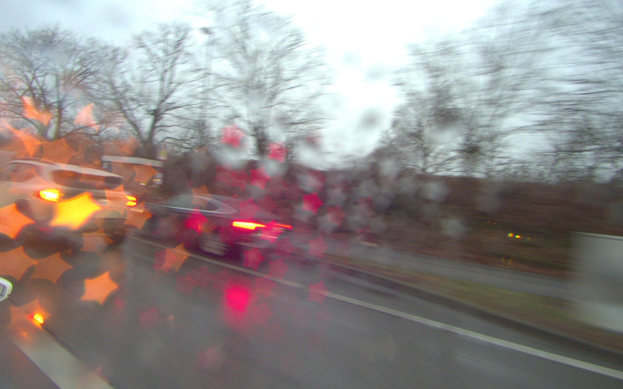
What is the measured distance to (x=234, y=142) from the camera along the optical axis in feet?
103

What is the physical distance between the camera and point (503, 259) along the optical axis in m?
9.93

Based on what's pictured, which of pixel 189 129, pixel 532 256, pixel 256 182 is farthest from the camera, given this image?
pixel 189 129

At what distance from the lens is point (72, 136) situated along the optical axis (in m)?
26.3

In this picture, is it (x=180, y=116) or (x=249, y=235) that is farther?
(x=180, y=116)

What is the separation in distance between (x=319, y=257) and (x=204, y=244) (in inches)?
113

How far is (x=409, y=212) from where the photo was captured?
43.2 ft

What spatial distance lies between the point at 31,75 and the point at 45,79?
467 centimetres

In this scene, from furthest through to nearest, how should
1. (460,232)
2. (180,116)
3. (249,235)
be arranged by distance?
(180,116) > (460,232) > (249,235)

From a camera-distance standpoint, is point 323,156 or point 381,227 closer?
point 381,227

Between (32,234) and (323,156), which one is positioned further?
(323,156)

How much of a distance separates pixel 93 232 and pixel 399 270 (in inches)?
250

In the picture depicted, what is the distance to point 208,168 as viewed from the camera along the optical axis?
2055cm

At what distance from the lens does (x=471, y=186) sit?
12.7m

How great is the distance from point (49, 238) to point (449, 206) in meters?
12.2

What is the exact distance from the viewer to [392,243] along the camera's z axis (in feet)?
37.0

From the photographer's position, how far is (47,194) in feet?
17.7

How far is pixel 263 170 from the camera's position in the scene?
18.0 m

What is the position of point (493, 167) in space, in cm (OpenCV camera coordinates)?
(2113, -400, 3741)

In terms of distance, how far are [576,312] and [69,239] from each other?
904cm

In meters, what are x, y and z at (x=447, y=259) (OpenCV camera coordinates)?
(4.27, 1.72, 10.13)

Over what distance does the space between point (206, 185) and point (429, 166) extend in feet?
78.2

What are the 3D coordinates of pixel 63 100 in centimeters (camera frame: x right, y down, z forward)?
(-2140, -849, 2750)
